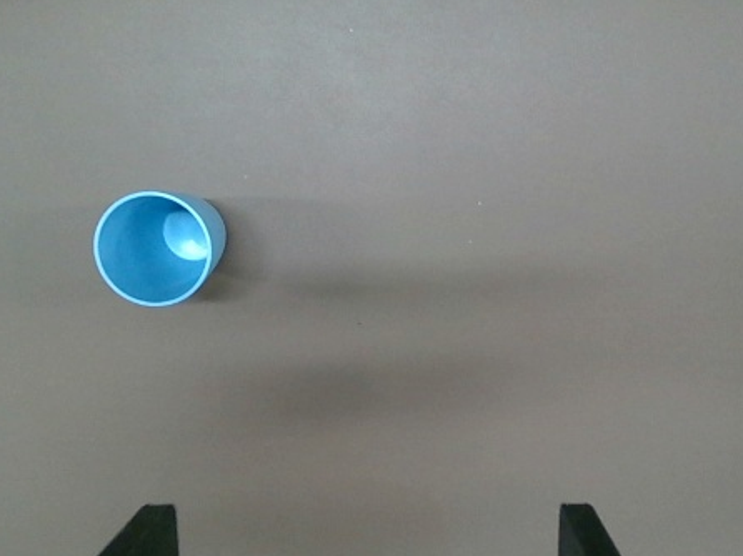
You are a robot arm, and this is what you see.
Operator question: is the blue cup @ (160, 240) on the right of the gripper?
No.
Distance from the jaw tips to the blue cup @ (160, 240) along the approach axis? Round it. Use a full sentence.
Counting only the direction the gripper points, the blue cup @ (160, 240) is ahead of the jaw tips by 0.37 m.
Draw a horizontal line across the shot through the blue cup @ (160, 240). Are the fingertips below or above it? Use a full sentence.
In the shot, the fingertips are below the blue cup @ (160, 240).
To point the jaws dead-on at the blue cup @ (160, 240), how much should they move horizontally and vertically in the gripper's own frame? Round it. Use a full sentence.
It's 0.20 m left and 0.06 m up in the gripper's frame.
